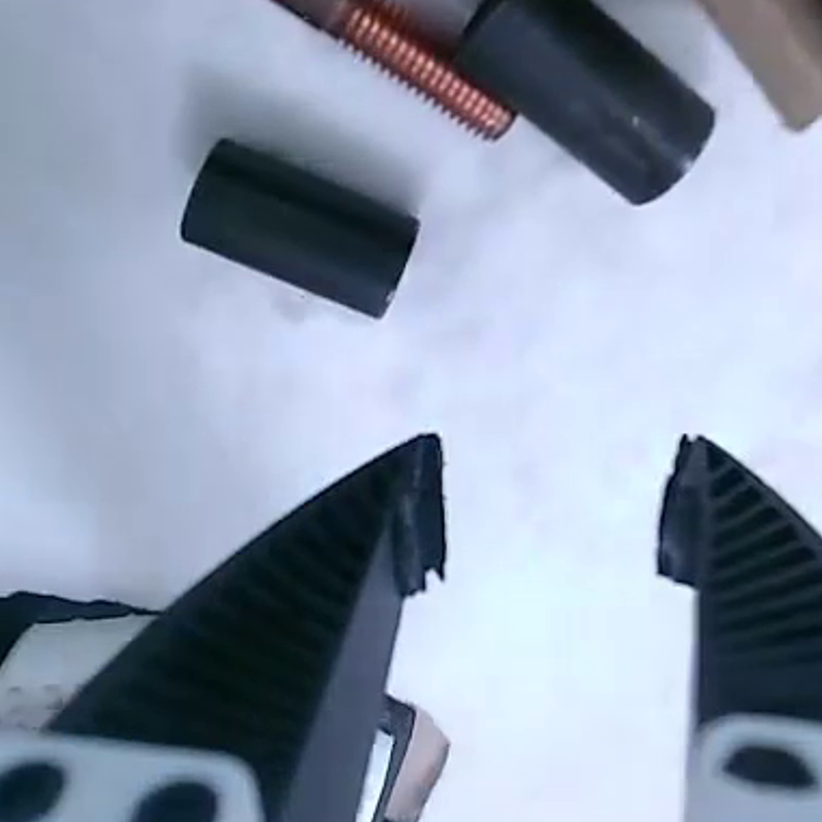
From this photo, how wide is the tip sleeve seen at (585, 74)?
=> About 1.7 cm.
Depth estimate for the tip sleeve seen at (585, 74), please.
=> That's 12.7 cm.
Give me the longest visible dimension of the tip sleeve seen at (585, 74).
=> About 3.5 cm.
